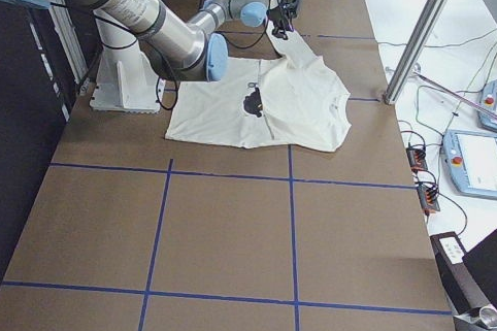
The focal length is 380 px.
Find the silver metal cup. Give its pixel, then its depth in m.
(487, 317), 1.068 m
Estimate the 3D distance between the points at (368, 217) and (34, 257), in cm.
98.6
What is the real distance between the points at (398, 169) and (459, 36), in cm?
108.4
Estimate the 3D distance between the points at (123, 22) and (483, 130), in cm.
144.3
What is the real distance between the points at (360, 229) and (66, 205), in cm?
89.8
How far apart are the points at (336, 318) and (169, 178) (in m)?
0.643
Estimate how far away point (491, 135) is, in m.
1.457
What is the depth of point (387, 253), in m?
1.087
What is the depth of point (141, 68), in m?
1.368
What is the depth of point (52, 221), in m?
1.146
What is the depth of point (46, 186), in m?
1.222
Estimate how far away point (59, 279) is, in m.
1.040
